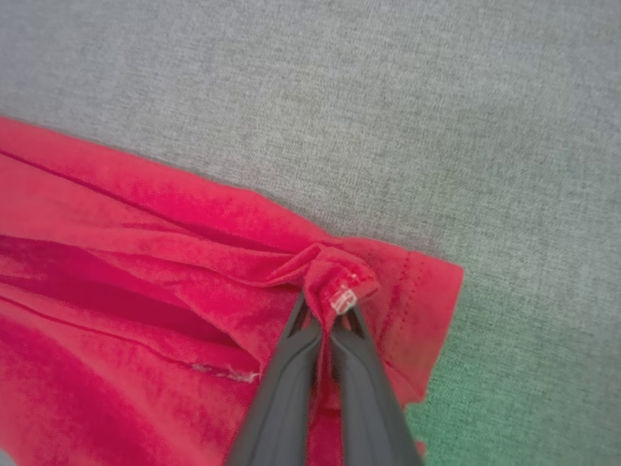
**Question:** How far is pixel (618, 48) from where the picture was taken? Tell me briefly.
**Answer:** The camera is 12.3 cm from pixel (618, 48).

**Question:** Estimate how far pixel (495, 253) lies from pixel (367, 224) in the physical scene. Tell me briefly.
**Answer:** Straight line: 4.7 cm.

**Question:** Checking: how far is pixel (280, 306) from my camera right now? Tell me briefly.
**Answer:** That's 10.5 cm.

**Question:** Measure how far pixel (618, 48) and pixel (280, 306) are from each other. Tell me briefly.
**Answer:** The distance is about 17.4 cm.

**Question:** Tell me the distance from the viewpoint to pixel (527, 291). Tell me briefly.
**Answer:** It's 10.8 cm away.

